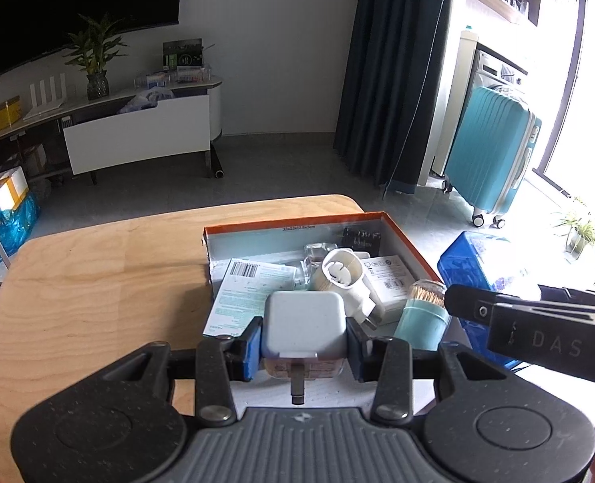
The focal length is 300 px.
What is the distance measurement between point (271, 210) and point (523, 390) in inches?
16.13

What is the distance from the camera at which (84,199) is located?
1.125 meters

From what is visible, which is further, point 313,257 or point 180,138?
point 180,138

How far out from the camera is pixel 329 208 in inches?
18.18

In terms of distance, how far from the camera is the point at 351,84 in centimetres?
136.9

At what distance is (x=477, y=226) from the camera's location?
1229 mm

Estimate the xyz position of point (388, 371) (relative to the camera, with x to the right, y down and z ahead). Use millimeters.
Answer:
(26, 37, 77)

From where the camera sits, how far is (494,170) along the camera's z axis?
1075mm

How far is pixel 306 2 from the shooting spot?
45.22 inches

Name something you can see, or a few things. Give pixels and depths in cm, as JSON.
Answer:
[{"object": "light wooden table", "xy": [105, 279], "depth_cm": 30.5}, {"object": "white square plastic charger plug", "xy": [303, 329], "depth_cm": 13.3}, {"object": "shallow orange-rimmed cardboard box", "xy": [402, 239], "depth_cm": 34.6}]

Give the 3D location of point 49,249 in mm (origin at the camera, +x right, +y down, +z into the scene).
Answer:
(-370, 5, 333)

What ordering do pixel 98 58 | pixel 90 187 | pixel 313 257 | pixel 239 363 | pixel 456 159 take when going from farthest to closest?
pixel 456 159, pixel 90 187, pixel 98 58, pixel 313 257, pixel 239 363

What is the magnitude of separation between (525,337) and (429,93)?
1227mm

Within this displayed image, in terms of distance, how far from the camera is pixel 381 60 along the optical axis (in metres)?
1.114

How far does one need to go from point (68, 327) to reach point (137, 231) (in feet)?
0.564

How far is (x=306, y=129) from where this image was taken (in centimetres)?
166.3

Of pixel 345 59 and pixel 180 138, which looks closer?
pixel 180 138

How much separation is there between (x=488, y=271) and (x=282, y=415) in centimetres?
14.2
